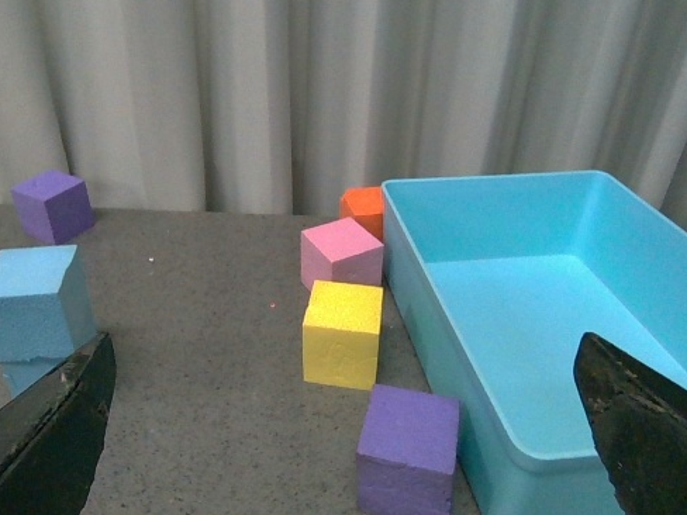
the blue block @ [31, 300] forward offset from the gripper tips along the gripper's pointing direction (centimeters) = 22.8
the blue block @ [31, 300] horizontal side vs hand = left
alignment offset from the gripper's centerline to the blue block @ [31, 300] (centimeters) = left by 18.5, down by 16.9
